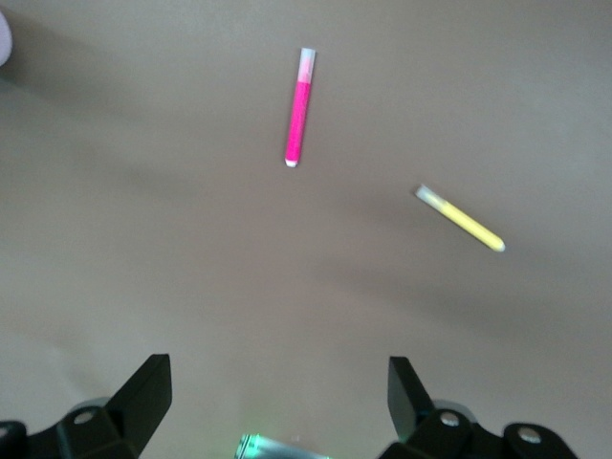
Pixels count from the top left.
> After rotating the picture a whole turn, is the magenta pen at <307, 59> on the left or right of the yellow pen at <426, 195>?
left
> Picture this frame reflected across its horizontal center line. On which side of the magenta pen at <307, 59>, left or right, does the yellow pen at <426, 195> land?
right
